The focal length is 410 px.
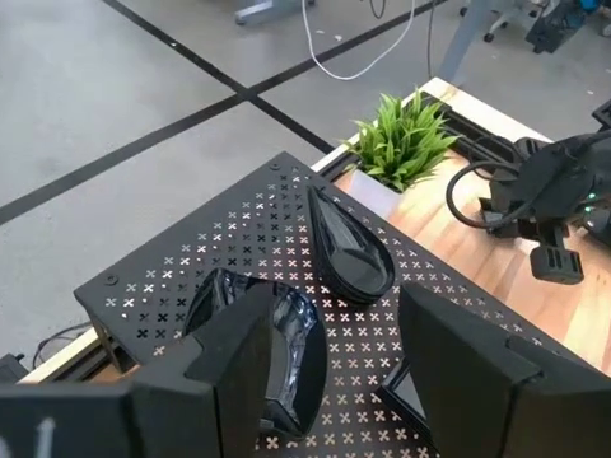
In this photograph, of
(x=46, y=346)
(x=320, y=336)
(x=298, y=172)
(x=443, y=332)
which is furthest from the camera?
(x=46, y=346)

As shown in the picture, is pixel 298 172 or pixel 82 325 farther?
pixel 82 325

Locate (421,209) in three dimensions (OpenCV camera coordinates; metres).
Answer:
(0.161, -0.027, 0.574)

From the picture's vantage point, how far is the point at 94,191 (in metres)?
1.520

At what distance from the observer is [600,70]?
3.036 metres

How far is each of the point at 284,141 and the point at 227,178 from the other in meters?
0.364

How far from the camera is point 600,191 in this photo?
36.4cm

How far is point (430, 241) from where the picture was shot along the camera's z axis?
1.768 ft

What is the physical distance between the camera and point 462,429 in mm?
73

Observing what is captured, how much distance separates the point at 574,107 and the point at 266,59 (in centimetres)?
195.3

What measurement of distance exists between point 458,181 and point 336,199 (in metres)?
0.330

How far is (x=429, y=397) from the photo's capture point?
0.086m

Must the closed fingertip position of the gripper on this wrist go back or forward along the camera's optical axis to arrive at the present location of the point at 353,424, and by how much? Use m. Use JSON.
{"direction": "forward", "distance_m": 0.139}

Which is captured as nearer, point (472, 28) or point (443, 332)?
point (443, 332)

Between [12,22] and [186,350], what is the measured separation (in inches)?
108.36

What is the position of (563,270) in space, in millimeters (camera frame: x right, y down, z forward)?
(272, 44, 433)

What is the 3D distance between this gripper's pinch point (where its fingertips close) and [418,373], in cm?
2.7

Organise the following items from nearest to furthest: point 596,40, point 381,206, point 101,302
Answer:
point 101,302, point 381,206, point 596,40

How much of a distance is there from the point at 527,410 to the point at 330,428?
21.2 cm

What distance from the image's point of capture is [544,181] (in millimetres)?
393

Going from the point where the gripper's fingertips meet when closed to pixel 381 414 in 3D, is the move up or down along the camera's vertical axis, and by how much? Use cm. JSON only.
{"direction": "down", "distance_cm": 9.5}

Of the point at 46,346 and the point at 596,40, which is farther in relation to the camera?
the point at 596,40

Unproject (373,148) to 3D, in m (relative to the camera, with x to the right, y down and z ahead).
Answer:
(0.075, -0.089, 0.456)

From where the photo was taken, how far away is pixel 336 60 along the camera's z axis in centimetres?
244.3

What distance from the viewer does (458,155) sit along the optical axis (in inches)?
26.15

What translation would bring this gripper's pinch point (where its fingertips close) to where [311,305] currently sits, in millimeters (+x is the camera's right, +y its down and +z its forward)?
(-6, 26, 140)

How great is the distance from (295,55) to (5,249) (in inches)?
70.00
